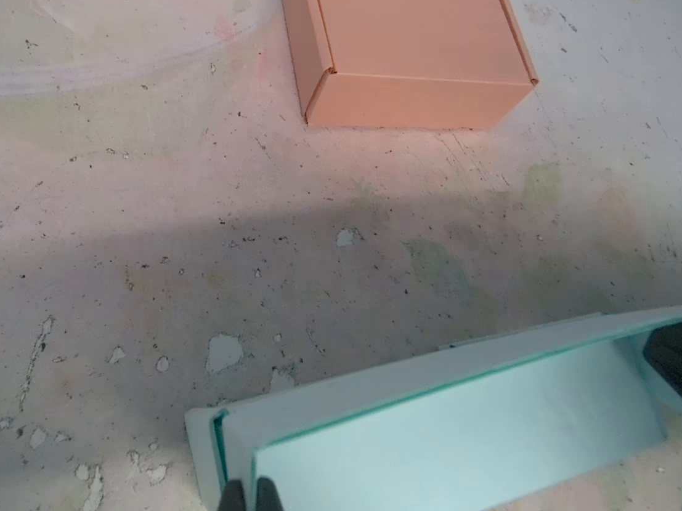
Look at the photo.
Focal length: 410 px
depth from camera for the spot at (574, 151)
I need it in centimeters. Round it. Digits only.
38
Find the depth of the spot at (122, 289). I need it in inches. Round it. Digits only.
8
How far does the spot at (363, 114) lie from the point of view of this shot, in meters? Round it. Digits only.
0.29
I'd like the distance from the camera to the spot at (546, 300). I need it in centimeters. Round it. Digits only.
31
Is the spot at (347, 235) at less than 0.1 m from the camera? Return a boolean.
false
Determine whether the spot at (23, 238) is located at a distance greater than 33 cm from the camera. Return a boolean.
false
